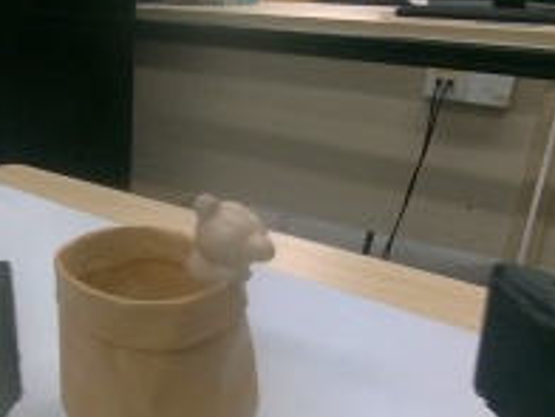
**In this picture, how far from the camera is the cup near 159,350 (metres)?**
0.21

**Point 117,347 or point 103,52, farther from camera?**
point 103,52

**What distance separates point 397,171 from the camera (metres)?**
1.49

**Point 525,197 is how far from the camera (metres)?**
1.39

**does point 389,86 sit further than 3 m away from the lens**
No

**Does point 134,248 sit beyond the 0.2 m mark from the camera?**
Yes

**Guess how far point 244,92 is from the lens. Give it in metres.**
1.60

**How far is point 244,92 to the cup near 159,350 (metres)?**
1.43

